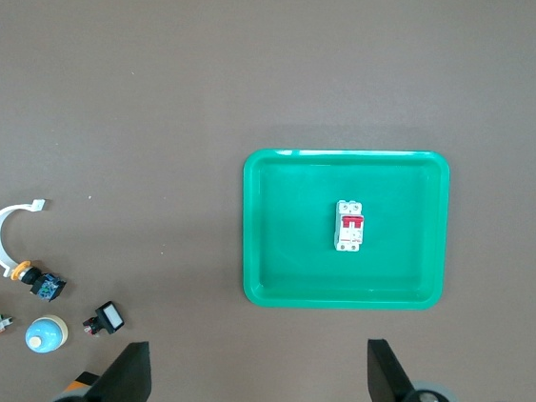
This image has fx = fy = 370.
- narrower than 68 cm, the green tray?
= Yes
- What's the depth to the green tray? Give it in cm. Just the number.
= 64.5
